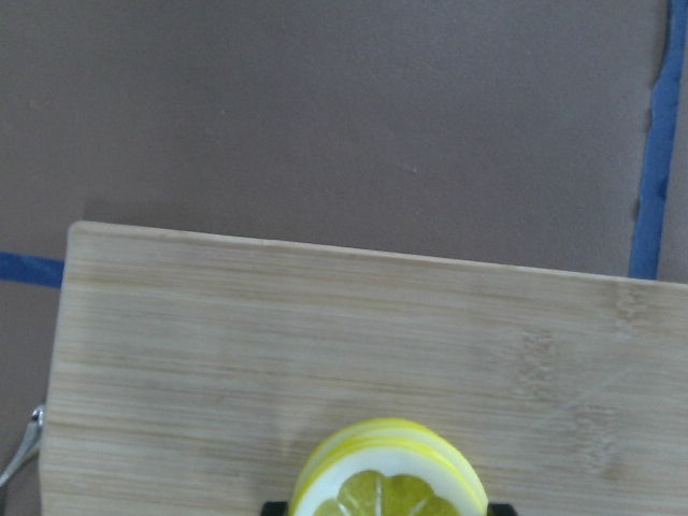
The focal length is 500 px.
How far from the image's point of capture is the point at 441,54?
18.4cm

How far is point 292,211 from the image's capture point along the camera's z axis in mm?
181

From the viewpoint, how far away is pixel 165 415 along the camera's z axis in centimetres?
16.0

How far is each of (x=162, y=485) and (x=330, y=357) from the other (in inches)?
2.67

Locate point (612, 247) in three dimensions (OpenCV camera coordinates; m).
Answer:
(0.097, -0.003, 0.180)

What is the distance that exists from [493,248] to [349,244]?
0.052 m

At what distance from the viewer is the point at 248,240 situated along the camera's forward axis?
0.164m

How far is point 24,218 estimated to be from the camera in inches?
7.14

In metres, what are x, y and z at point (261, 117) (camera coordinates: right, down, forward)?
(-0.031, -0.051, 0.183)

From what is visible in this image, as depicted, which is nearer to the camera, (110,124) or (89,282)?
(89,282)

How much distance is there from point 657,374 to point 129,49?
217 millimetres

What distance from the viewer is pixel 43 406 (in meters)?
0.168

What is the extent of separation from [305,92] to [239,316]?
8.5 centimetres

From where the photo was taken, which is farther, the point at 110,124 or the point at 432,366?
the point at 110,124

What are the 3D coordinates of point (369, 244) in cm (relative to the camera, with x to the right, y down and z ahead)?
(0.9, -0.4, 18.1)

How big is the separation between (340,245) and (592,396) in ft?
0.321

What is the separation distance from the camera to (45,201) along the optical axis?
0.182 m

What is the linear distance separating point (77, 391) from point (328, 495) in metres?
0.088

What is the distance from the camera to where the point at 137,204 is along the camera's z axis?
0.182 meters

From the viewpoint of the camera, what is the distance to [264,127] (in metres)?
0.183

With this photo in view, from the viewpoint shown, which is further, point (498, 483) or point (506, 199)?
point (506, 199)
